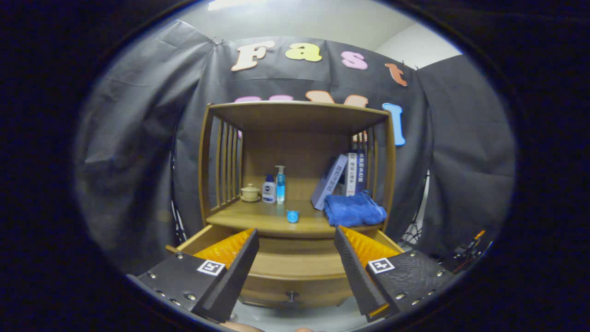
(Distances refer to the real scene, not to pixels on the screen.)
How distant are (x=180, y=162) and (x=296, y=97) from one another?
73.2 centimetres

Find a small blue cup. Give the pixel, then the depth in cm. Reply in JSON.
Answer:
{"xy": [292, 216], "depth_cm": 43.4}

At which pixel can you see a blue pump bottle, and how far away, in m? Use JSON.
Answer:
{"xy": [280, 184], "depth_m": 0.664}

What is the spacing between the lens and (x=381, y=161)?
2.493 feet

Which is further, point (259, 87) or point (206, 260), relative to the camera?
point (259, 87)

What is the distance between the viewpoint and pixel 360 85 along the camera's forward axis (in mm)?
728

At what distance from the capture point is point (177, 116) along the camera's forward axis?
55.4 cm

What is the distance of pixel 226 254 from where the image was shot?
84 mm

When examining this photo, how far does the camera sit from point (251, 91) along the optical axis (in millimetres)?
693

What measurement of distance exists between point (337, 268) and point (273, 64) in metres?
1.147

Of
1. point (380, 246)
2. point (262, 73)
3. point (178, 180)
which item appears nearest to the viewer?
point (380, 246)

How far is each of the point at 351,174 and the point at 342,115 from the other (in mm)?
256

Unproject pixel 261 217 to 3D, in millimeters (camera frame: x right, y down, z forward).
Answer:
(-124, 171, 462)

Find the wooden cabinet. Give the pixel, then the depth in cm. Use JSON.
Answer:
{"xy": [389, 152], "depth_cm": 38.8}

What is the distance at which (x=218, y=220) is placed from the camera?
390mm

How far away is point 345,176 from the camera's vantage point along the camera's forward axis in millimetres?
584

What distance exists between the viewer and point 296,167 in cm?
73.7

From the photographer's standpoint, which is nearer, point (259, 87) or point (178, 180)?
point (178, 180)

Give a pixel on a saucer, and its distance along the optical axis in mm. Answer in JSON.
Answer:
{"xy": [250, 200], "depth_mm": 632}

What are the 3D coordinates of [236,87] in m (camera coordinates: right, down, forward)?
(-0.363, -0.561, 0.683)

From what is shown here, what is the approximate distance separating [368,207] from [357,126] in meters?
0.364

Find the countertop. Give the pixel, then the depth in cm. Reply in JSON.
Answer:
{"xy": [258, 216], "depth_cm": 46.5}
